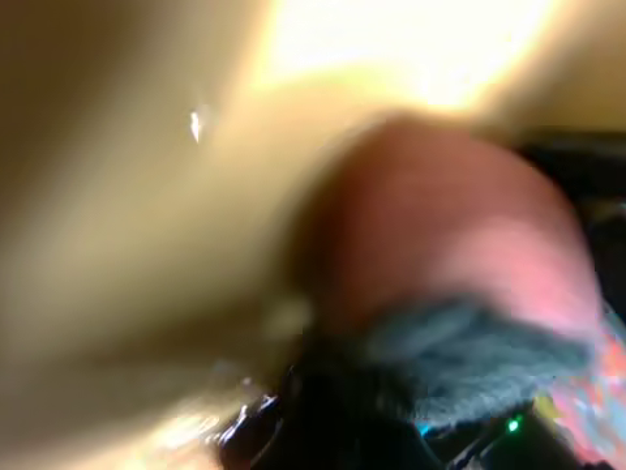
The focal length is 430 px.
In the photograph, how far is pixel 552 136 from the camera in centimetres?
7.1

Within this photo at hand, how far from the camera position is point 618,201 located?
67 millimetres

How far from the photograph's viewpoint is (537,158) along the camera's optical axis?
72 millimetres

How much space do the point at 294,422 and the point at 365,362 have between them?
0.62 inches

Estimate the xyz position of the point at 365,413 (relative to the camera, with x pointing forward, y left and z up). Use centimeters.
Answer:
(7.0, -0.9, -3.0)

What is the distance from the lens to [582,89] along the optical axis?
0.219 feet

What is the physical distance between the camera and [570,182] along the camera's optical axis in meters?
0.07

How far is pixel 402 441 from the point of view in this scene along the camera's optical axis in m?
0.06

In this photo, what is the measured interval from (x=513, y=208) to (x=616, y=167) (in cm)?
1.7

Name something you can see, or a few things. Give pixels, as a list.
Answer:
- pink sponge [449,248]

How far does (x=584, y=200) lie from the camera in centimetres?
7.2

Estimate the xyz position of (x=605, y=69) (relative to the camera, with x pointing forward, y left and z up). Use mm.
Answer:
(66, -48, 27)

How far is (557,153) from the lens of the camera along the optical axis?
0.07m

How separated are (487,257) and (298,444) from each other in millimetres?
40
